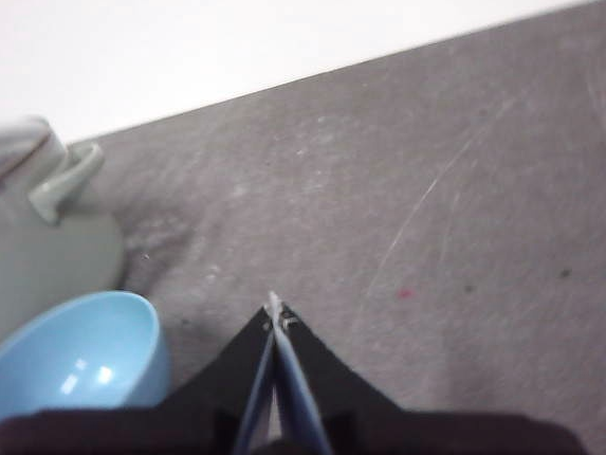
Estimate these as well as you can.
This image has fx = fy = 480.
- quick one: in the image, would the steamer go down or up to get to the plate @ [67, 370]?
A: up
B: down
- B
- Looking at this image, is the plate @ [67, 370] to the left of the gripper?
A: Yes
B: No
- A
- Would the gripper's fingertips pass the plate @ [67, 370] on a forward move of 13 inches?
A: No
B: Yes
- B
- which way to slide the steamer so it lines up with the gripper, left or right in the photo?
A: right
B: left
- A
